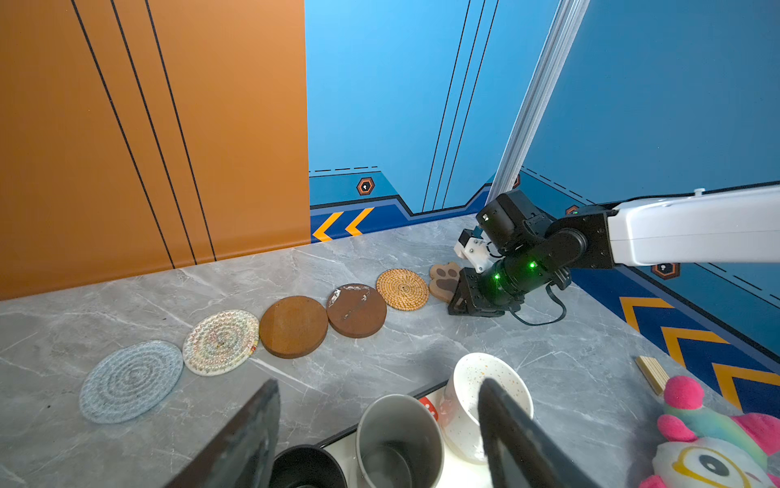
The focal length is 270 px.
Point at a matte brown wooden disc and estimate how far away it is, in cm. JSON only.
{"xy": [293, 324], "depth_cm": 44.9}
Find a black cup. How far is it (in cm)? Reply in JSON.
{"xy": [307, 466], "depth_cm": 26.7}
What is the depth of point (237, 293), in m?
0.497
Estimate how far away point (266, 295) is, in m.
0.501
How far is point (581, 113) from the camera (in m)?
0.650
